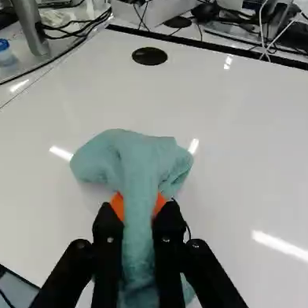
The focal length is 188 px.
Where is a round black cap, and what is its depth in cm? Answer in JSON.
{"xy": [148, 55], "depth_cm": 46.5}
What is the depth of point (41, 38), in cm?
51.3
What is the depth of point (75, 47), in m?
0.571
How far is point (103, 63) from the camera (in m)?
0.447
